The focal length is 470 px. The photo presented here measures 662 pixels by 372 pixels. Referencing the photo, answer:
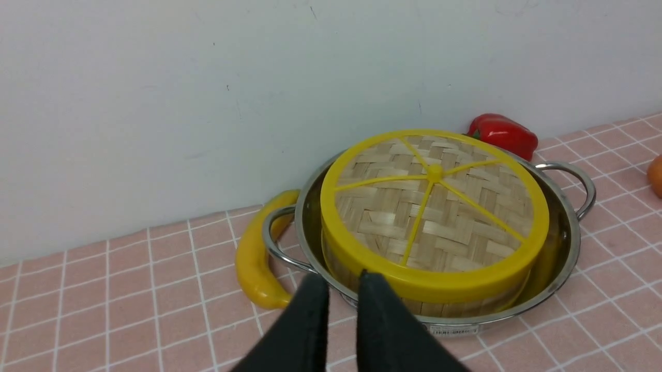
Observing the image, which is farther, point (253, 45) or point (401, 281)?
point (253, 45)

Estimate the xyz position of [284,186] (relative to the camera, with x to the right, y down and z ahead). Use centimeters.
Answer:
(-6.1, -0.6, 58.5)

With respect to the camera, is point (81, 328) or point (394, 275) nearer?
point (394, 275)

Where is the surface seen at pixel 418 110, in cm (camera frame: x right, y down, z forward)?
(10.5, -10.0, 57.6)

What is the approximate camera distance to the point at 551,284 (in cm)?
39.8

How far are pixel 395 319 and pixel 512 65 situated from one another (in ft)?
1.847

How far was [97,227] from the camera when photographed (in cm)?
54.0

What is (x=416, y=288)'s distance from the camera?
38.2 centimetres

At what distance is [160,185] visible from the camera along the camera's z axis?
1.734 ft

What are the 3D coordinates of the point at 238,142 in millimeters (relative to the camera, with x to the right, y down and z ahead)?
(-107, -56, 523)

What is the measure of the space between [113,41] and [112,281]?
24.8 centimetres

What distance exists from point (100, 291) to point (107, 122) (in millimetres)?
177

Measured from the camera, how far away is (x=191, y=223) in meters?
0.564

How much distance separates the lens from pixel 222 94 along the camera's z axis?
48.0cm

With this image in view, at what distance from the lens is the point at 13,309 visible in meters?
0.478

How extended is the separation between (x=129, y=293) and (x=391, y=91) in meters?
0.363

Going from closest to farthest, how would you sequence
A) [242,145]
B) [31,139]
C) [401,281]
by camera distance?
1. [401,281]
2. [31,139]
3. [242,145]

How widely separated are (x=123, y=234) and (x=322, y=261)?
26.1 centimetres

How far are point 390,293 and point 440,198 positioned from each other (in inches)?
13.03

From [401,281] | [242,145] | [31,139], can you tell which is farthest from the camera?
[242,145]

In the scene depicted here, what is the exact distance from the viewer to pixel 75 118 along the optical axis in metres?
0.451

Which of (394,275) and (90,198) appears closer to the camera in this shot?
(394,275)

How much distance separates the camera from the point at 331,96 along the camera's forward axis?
1.716ft
